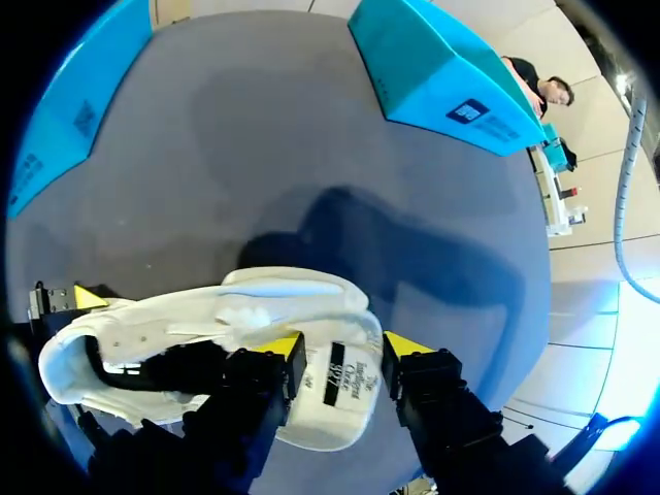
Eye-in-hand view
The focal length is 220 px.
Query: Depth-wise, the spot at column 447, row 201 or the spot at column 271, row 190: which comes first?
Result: The spot at column 271, row 190
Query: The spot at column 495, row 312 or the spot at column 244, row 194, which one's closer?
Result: The spot at column 244, row 194
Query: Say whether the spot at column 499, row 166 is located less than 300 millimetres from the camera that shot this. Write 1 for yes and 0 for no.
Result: 0
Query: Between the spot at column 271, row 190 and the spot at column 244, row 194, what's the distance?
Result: 26 millimetres
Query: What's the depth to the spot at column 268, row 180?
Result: 190 millimetres
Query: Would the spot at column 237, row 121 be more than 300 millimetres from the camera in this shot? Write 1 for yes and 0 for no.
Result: 0
